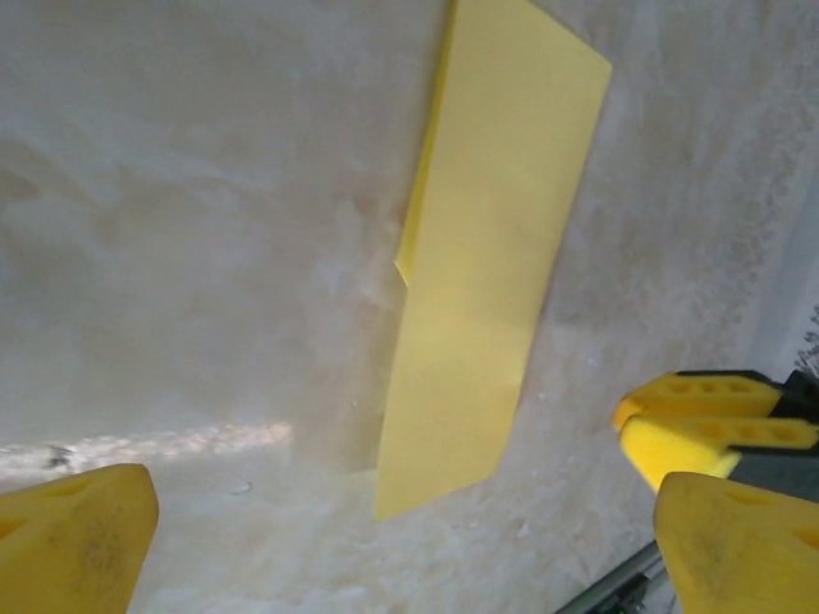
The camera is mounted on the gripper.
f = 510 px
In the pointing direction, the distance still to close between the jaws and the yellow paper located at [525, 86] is 0.155 m.
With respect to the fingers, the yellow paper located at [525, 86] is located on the right.
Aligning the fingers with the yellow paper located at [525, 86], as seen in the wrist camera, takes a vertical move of 0.065 m up.
